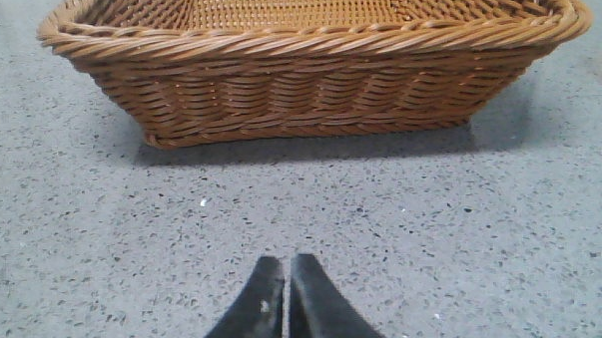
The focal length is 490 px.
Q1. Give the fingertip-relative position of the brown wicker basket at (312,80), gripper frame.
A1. 0.6 inches right / 1.4 inches up / 4.8 inches forward.

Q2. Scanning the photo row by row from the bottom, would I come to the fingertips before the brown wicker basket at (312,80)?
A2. Yes.

